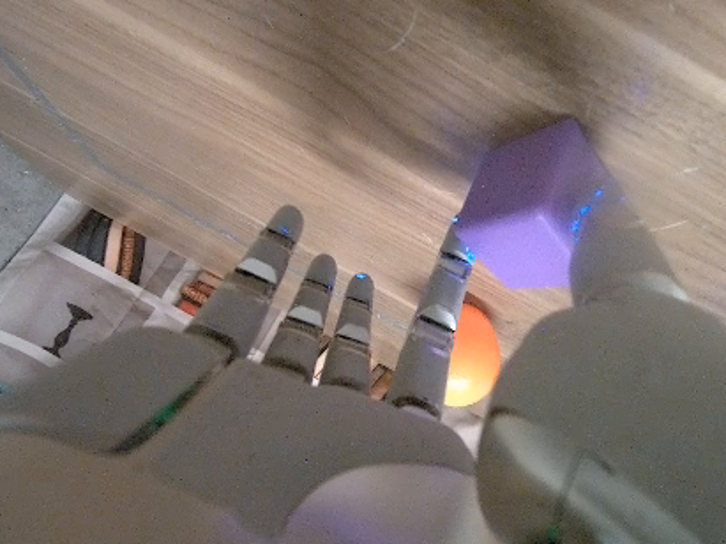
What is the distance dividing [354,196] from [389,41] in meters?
0.112

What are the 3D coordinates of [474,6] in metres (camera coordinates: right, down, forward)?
(0.035, -0.077, 0.124)

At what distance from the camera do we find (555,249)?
12.5 centimetres

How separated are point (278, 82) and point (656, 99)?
16.1cm

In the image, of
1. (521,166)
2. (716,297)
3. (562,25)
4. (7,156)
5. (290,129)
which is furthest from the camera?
(7,156)

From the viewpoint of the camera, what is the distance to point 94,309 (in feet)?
2.320

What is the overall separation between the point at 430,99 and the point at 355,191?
0.310ft

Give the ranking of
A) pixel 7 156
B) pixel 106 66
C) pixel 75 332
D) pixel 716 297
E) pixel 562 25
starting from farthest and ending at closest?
pixel 75 332, pixel 7 156, pixel 106 66, pixel 716 297, pixel 562 25

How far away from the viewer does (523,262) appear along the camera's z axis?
137 millimetres

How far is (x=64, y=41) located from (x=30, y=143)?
0.352 m

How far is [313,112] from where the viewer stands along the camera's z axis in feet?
0.677

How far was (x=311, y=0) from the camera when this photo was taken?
15.4cm

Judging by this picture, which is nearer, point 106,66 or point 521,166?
point 521,166

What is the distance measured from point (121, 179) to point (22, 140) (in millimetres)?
183

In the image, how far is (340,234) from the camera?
1.026 feet

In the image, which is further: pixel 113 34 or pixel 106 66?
pixel 106 66

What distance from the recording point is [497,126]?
0.508ft

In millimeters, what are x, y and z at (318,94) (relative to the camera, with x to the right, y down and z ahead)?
(-20, -77, 193)

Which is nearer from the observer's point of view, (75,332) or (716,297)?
(716,297)

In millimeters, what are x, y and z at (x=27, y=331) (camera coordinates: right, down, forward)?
(-530, 89, 685)

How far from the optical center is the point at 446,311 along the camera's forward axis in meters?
0.136

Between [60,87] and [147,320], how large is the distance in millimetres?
431

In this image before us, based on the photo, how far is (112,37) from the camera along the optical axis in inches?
9.64
